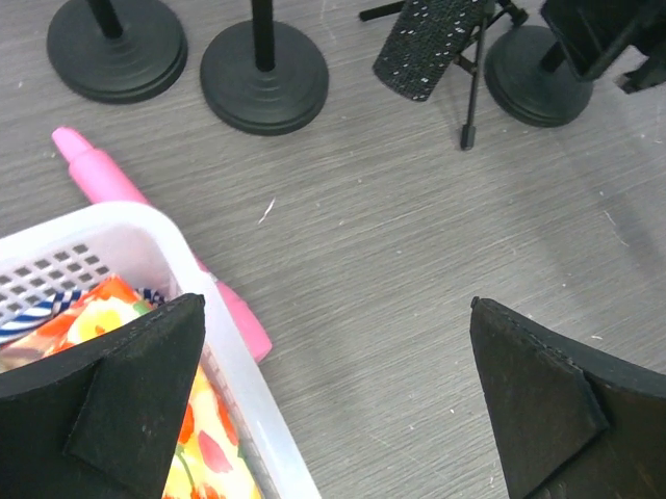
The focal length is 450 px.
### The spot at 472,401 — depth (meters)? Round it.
Around 0.34 m

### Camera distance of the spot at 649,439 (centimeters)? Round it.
Around 6 cm

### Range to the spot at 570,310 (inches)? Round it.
Around 15 in

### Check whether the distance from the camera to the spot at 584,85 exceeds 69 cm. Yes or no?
No

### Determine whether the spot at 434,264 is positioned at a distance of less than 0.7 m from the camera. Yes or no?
Yes

